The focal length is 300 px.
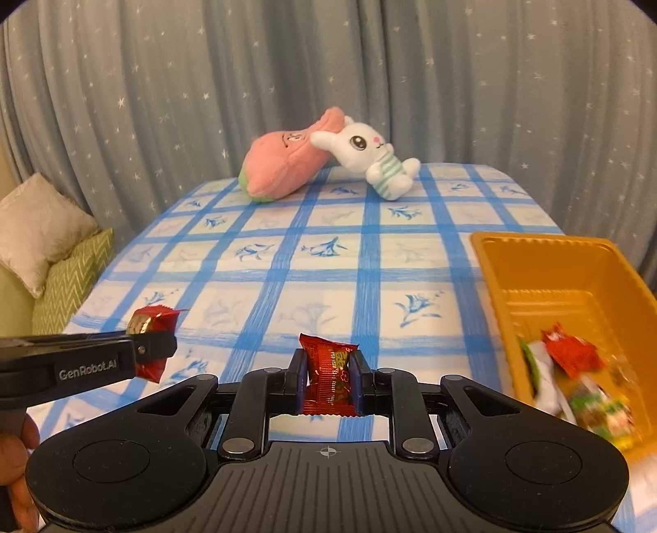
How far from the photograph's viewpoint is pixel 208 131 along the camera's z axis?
28.67 inches

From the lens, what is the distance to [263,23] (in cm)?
54.3

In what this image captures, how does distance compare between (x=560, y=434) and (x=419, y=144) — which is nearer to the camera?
(x=560, y=434)

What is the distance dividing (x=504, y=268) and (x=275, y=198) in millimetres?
422

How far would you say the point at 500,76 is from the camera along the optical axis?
1.793ft

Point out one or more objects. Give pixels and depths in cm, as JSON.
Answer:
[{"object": "red snack packet", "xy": [331, 375], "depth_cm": 13.1}, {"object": "orange tray", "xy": [554, 254], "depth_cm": 28.7}, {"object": "table", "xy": [288, 263], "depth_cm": 41.4}]

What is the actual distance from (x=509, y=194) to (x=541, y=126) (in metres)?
0.315

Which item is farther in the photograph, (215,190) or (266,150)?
(215,190)

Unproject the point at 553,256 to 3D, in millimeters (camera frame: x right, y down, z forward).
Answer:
(264, -33, 288)

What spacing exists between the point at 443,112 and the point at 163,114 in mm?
759

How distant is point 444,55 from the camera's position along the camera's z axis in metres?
0.546

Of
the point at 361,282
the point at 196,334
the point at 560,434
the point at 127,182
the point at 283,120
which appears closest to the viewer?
the point at 560,434

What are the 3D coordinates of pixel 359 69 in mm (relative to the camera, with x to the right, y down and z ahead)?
(73, -482, 565)

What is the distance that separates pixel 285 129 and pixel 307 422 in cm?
75.1

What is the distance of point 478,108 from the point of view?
0.622 metres

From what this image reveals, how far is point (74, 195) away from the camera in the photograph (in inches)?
35.19

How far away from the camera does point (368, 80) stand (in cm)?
59.7

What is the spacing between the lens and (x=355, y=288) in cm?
36.2
